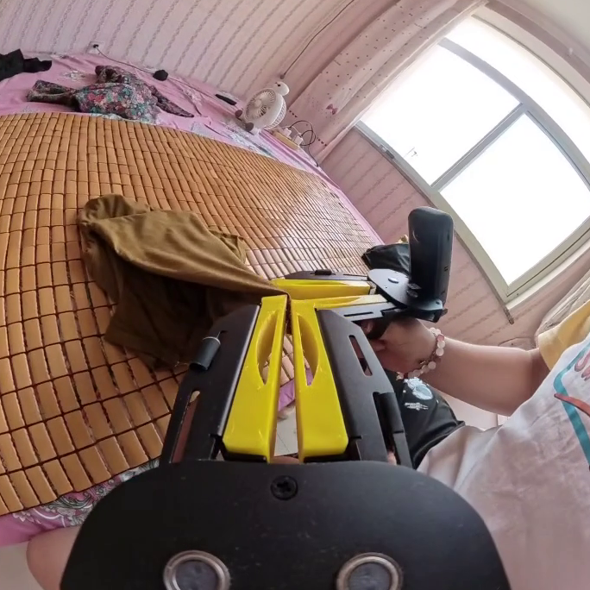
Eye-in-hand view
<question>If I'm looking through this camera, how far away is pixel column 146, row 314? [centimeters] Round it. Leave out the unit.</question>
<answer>32</answer>
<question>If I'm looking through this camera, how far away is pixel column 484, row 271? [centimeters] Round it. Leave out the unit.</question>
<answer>169</answer>
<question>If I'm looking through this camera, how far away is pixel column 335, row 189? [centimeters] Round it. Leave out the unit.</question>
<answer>158</answer>
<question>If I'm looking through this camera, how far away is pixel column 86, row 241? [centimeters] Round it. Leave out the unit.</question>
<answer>32</answer>
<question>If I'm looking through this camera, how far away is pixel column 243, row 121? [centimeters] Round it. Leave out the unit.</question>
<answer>129</answer>
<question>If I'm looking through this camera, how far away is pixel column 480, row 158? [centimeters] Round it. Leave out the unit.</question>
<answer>162</answer>
